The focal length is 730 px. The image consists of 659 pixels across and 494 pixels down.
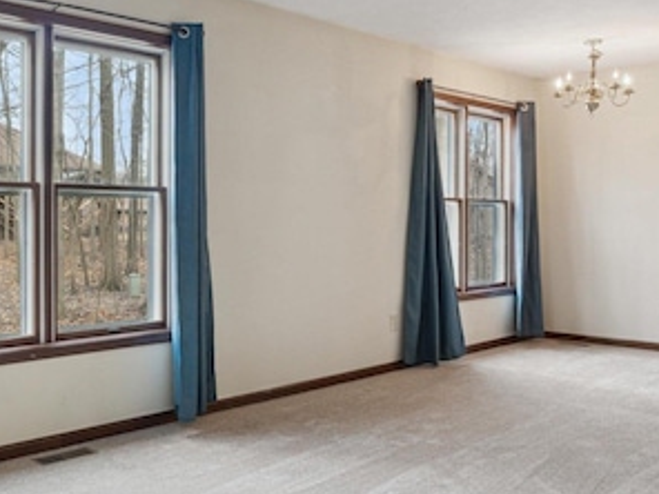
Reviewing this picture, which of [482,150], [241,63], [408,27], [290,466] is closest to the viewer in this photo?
[290,466]

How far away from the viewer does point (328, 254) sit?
5.52 metres

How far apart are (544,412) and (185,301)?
2.40 m

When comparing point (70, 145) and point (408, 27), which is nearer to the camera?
point (70, 145)

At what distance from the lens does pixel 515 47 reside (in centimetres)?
647

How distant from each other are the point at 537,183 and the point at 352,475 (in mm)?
5229

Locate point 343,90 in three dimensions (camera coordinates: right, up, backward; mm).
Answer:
(99, 1205, -5663)

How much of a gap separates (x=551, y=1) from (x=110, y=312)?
3570mm

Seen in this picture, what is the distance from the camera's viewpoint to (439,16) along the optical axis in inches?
214

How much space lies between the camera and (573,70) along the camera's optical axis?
7.42 meters

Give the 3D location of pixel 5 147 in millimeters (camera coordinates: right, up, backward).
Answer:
(-1720, 525, -3760)

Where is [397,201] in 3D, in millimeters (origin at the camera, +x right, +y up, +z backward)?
(553, 379, -6173)

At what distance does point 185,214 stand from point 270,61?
1377mm

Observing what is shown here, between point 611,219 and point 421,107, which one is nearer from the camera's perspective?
point 421,107

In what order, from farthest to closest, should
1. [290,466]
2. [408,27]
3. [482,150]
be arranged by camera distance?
[482,150], [408,27], [290,466]

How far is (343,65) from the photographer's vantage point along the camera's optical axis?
5.66 meters

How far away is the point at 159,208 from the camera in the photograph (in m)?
4.42

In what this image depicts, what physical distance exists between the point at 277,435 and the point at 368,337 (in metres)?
1.84

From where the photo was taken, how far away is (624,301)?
748cm

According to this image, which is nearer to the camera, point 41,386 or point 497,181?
point 41,386

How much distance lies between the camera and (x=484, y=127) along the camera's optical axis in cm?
756

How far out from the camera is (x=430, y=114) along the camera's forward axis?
249 inches

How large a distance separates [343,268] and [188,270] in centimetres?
162
